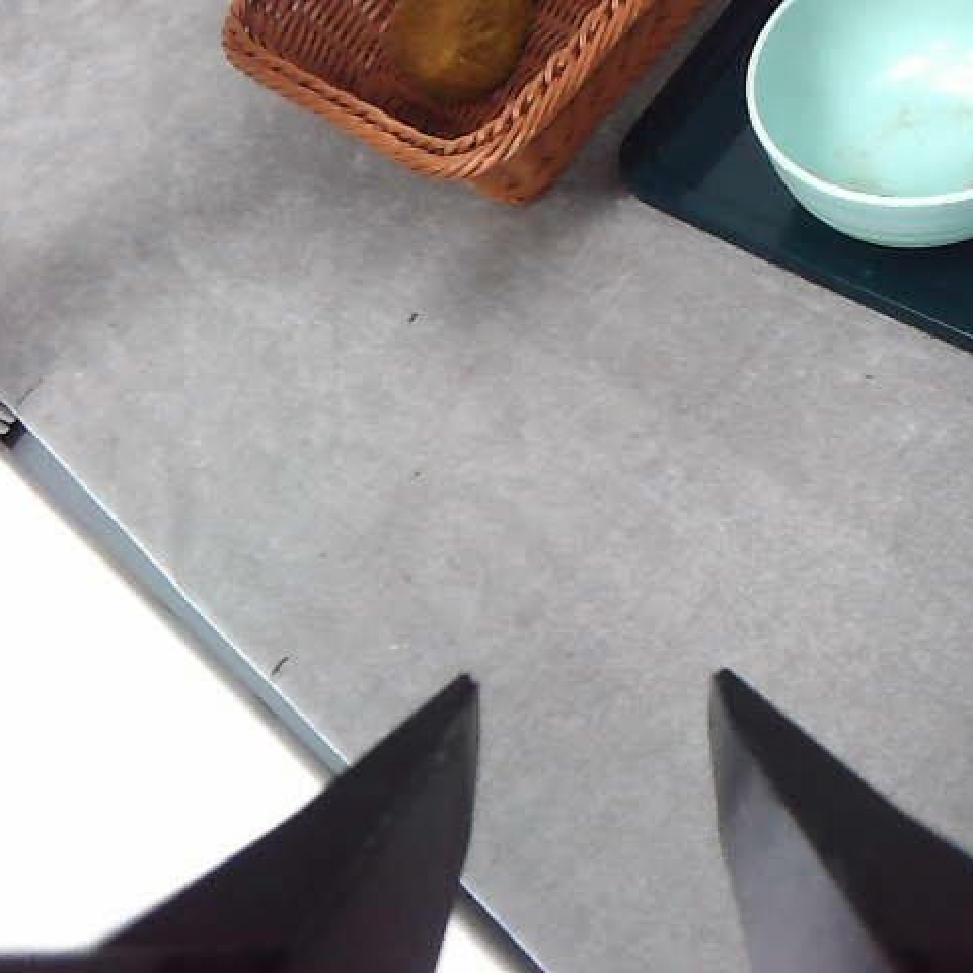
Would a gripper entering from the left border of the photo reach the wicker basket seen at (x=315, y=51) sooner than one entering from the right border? yes
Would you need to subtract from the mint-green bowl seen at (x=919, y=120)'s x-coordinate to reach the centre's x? yes
